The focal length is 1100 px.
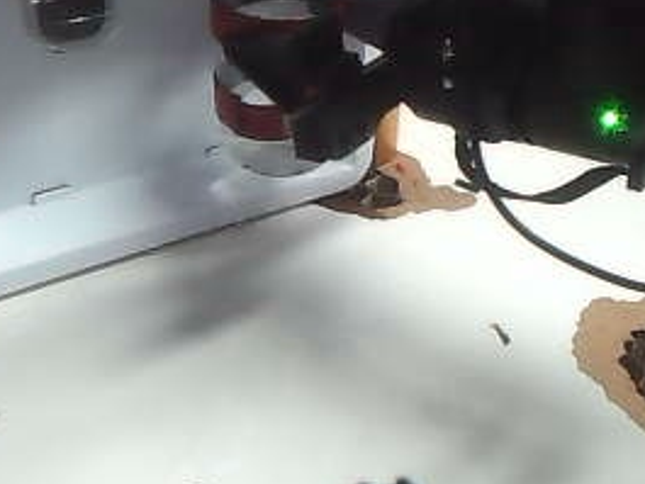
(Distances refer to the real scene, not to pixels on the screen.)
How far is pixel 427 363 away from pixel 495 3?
18.5 centimetres

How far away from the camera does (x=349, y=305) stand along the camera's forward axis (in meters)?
0.565

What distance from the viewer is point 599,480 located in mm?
475

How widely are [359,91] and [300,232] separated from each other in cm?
16.2

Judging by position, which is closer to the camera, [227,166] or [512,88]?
[512,88]

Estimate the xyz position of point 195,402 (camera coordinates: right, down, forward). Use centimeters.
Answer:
(-5.7, 7.3, 50.3)

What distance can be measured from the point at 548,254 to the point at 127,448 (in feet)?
0.860

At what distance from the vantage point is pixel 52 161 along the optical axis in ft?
1.920

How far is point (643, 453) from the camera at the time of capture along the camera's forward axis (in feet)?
1.608

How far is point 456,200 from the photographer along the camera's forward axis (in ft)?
2.147

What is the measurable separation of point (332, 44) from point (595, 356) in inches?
7.99

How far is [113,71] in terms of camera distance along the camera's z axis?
1.882 feet

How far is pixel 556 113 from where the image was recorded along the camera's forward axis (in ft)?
1.399

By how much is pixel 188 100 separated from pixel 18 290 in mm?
138

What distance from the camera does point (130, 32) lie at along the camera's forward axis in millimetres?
564

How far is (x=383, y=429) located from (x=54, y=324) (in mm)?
169

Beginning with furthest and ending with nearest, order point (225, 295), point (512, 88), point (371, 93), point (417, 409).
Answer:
point (225, 295)
point (417, 409)
point (371, 93)
point (512, 88)

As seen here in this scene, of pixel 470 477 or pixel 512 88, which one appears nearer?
pixel 512 88

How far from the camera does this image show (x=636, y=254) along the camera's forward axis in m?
0.618

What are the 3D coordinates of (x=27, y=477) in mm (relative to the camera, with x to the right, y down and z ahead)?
(-121, 98, 464)

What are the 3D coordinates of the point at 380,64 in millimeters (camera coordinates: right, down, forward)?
(25, -76, 469)

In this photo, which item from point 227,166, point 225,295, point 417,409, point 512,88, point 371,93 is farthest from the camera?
point 227,166
